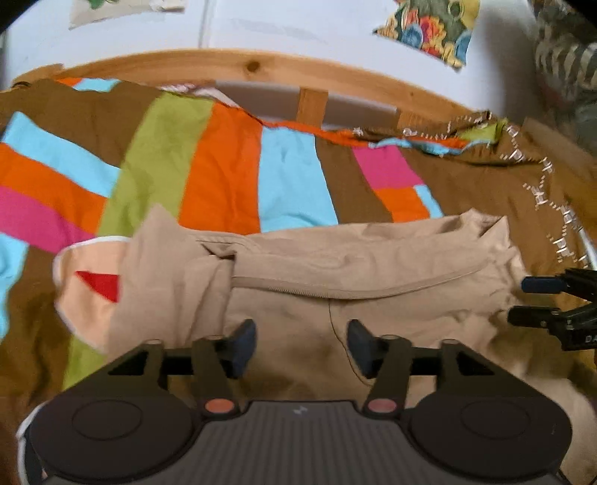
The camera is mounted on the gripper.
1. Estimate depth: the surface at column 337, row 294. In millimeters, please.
around 185 millimeters
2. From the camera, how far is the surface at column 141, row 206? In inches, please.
around 9.6 inches
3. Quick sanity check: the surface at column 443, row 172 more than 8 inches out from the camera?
yep
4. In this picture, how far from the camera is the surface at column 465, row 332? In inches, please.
around 7.8 inches
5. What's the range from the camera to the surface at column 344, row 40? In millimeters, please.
around 399 millimeters
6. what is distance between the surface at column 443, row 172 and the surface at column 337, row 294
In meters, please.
around 0.349 meters
